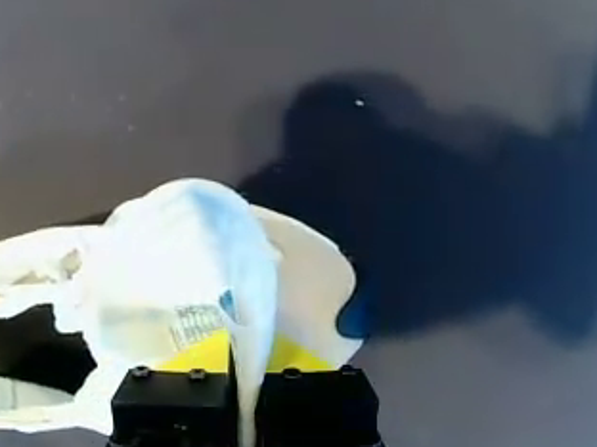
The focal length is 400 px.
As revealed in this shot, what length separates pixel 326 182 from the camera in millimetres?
186

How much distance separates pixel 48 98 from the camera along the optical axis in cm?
17.8

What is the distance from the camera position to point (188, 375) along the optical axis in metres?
0.09

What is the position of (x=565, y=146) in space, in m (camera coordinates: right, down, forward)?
(0.147, -0.037, 0.182)

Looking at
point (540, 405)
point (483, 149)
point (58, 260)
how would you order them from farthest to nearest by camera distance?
point (540, 405)
point (483, 149)
point (58, 260)

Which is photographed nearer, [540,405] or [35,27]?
[35,27]

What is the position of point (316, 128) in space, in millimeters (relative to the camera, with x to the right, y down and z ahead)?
(9, -43, 182)

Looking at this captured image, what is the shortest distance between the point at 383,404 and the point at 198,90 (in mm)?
192

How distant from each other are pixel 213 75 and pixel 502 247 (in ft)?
0.55

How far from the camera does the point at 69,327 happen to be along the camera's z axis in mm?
157

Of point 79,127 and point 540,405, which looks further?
point 540,405

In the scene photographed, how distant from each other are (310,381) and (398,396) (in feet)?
0.45

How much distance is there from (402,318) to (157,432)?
5.87 inches

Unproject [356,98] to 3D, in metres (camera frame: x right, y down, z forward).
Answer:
(0.028, -0.057, 0.179)

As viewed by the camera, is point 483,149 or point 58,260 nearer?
point 58,260

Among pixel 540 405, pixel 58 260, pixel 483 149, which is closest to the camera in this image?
pixel 58 260

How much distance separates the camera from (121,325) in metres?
0.13

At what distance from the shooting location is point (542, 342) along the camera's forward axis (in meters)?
0.20

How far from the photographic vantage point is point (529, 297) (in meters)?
0.20

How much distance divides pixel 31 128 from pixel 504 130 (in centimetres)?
25.0

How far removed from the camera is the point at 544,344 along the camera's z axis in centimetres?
20.1

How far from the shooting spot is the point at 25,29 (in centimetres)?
17.1

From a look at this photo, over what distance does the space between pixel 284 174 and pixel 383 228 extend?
5.4cm
